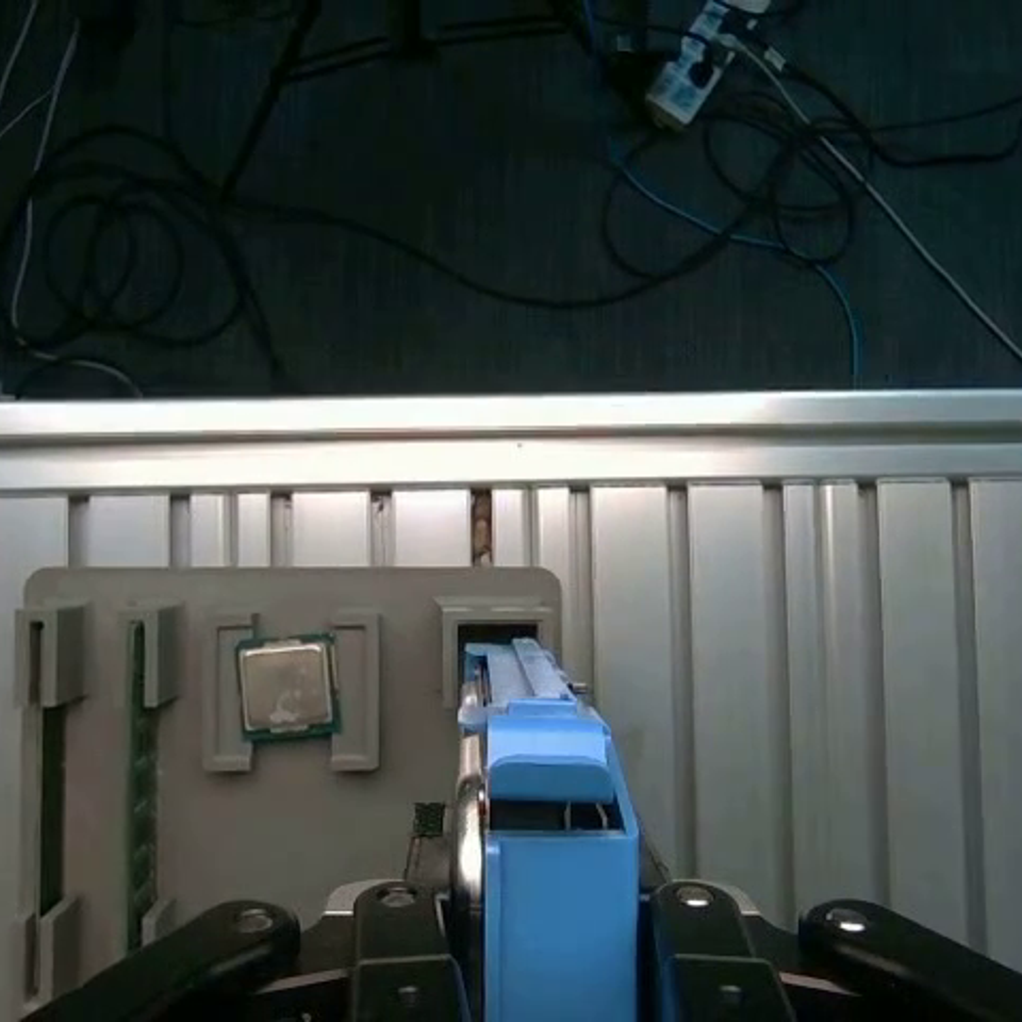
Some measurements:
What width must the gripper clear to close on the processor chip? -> 36 mm
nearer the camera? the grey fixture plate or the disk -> the disk
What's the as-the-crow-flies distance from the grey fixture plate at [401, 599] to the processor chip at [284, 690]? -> 55 mm
